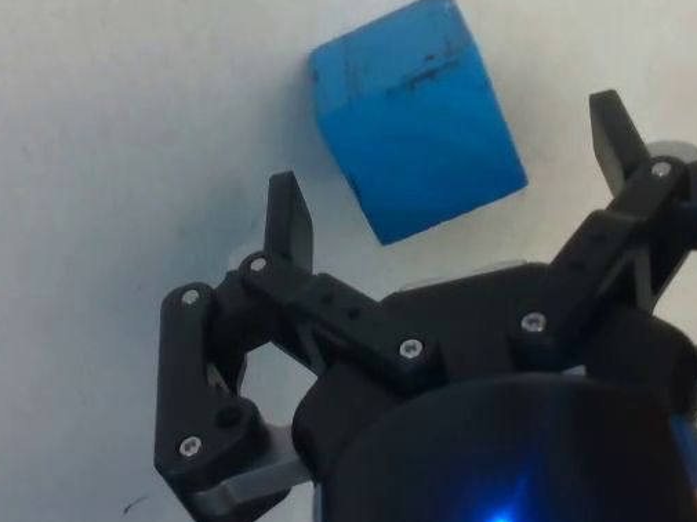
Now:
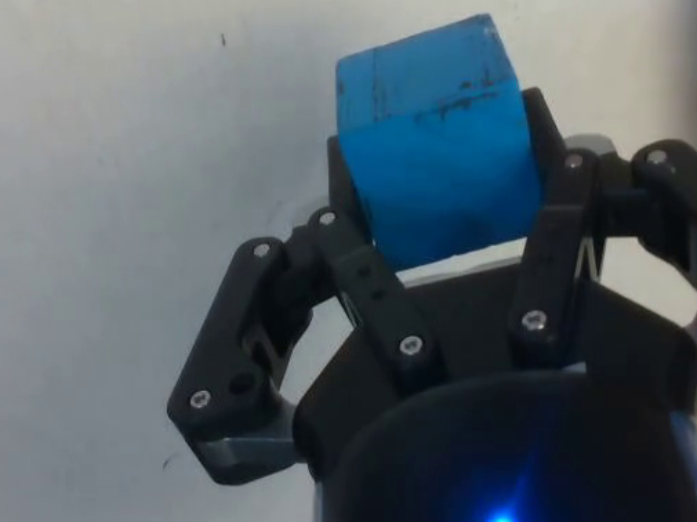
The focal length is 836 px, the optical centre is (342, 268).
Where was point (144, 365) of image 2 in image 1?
[97, 398]
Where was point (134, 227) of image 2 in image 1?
[75, 235]
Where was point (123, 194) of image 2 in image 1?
[58, 193]
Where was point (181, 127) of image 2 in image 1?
[131, 108]
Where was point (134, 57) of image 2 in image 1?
[62, 12]
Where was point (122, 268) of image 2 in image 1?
[62, 286]
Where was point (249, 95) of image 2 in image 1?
[222, 66]
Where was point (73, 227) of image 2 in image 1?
out of view
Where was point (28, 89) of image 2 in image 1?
out of view
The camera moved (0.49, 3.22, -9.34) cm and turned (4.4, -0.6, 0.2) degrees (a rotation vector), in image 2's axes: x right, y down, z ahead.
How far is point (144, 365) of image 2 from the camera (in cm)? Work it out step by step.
Same point in image 1: (97, 398)
Lens distortion: small
With the camera's turn undone = (97, 398) rotated by (-4.4, 0.6, -0.2) degrees = (103, 465)
Shift in y = 465 - 365 = 100 px
Pixels from centre = 465 - 268 = 197 px
Depth = (focal length × move down - pixels from centre × move ahead) / shift = (836 × 3.22 - 197 × (-9.34)) / 100 = (2691.92 - (-1839.98)) / 100 = 4531.9 / 100 = 45.3 cm
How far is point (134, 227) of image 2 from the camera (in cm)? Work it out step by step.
Same point in image 1: (75, 235)
Lens distortion: small
With the camera's turn undone = (75, 235) rotated by (-4.4, 0.6, -0.2) degrees = (85, 300)
Shift in y = 300 - 227 = 73 px
Pixels from centre = 300 - 268 = 32 px
Depth = (focal length × move down - pixels from centre × move ahead) / shift = (836 × 3.22 - 32 × (-9.34)) / 73 = (2691.92 - (-298.88)) / 73 = 2990.8 / 73 = 41.0 cm
